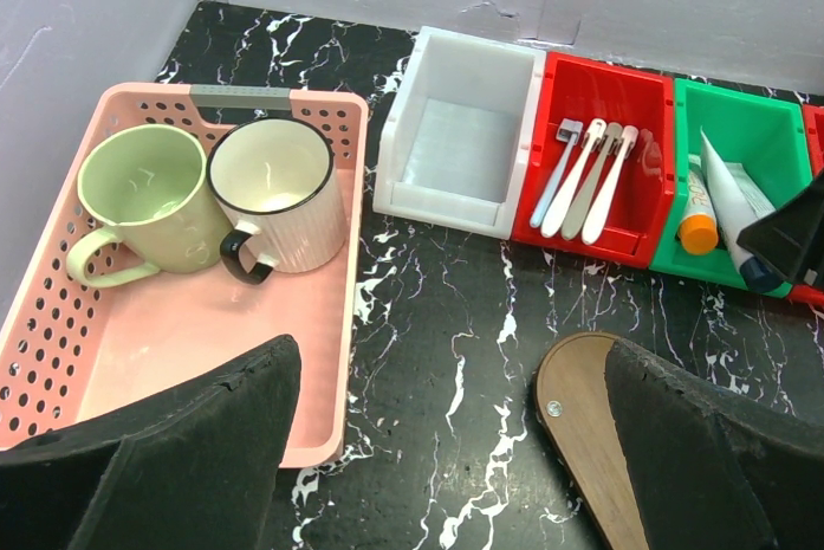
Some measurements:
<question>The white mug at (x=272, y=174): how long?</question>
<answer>12 cm.</answer>
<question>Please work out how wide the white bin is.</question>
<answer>12 cm.</answer>
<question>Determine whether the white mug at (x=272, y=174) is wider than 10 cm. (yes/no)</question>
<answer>No.</answer>
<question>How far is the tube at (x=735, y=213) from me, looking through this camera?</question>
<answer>42 cm.</answer>
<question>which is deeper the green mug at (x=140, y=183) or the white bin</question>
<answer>The white bin.</answer>
